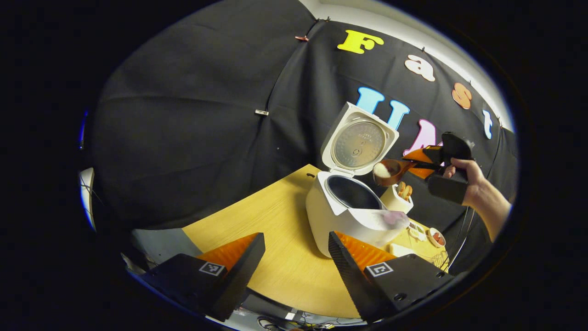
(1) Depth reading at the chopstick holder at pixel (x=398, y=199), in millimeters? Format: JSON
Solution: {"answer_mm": 493}
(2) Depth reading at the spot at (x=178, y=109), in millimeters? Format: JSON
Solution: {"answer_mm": 406}
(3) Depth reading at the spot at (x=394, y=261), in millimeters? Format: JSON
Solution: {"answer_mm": 64}
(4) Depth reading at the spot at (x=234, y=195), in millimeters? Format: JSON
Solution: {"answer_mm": 1018}
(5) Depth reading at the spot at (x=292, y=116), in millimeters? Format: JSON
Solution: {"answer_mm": 878}
